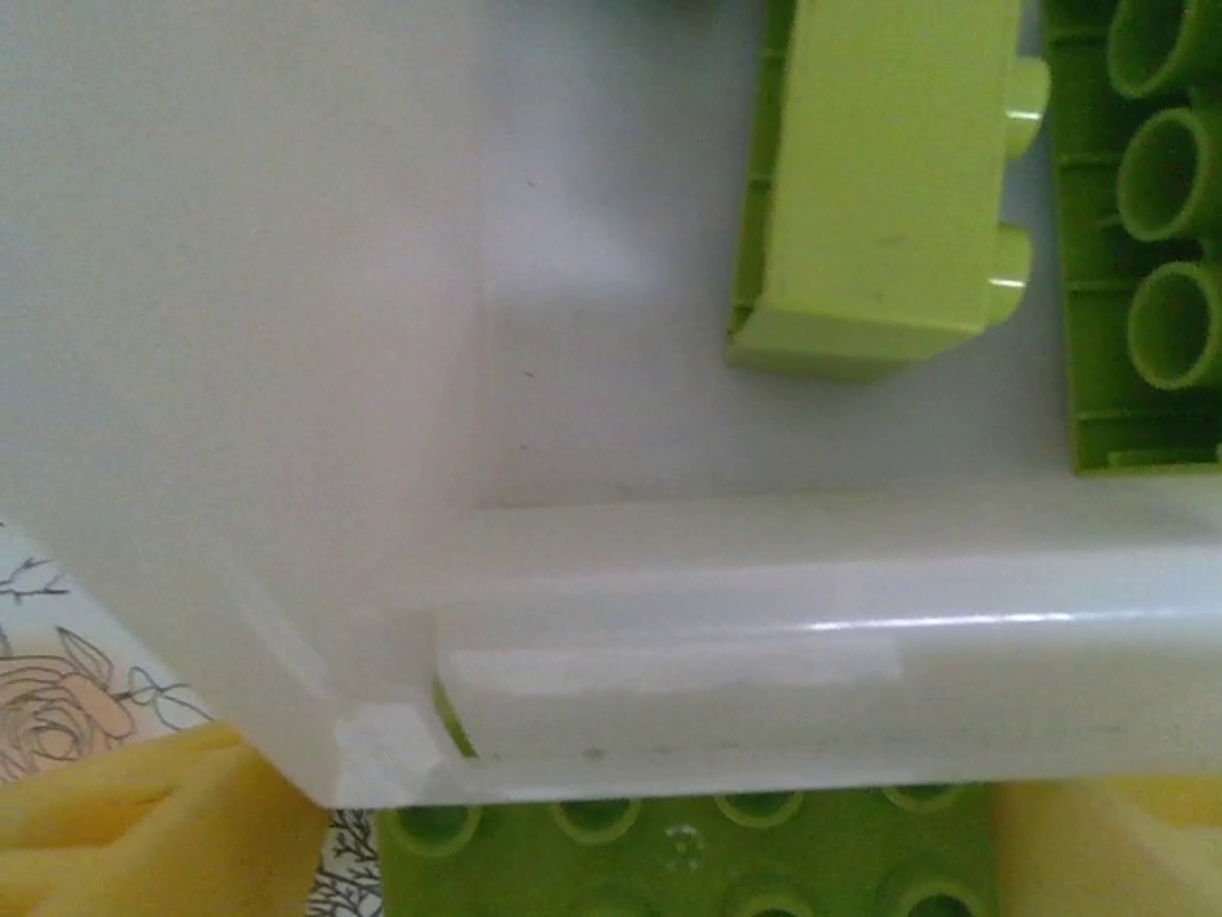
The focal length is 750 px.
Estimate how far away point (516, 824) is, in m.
0.075
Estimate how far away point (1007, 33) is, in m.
0.064
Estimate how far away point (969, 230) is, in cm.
6.3
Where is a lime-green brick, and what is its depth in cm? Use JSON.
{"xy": [842, 851], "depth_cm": 7.4}
